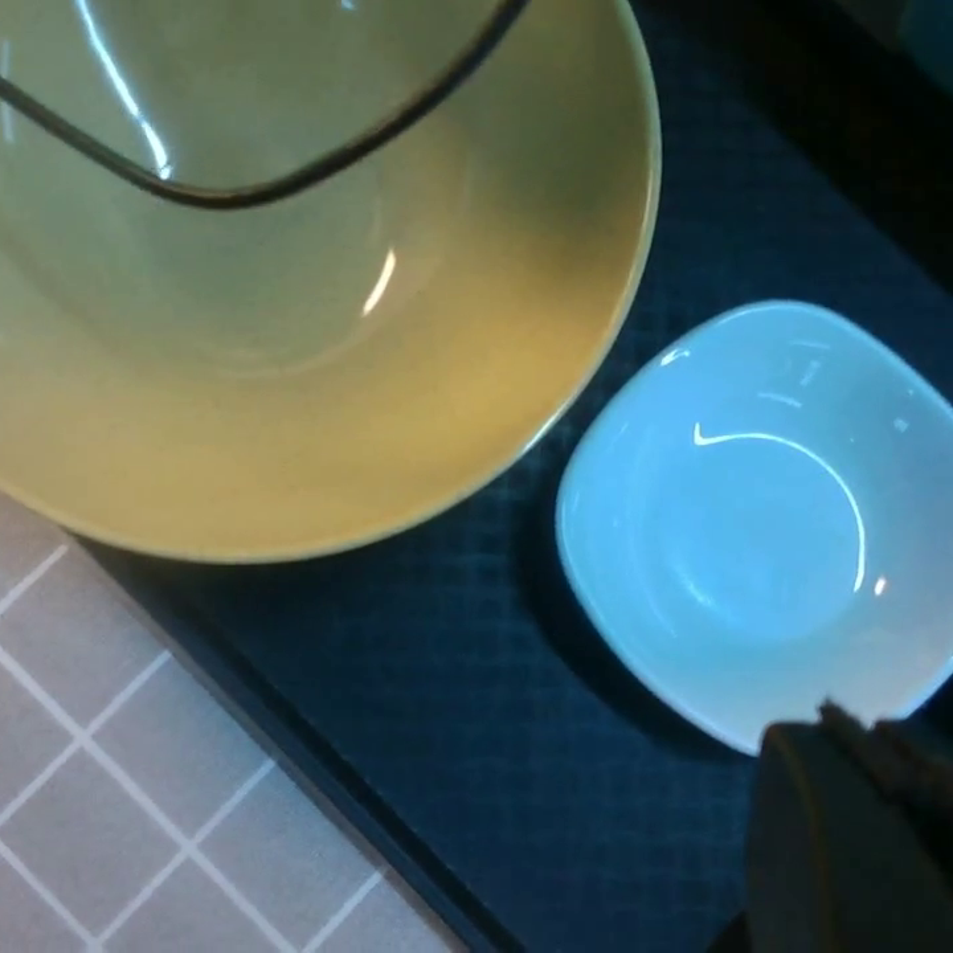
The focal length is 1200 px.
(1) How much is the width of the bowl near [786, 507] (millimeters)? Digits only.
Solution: 129
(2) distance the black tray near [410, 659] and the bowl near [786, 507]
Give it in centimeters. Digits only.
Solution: 13.2
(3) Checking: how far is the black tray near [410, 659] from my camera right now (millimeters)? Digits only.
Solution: 385
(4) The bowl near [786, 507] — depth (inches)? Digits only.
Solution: 15.5
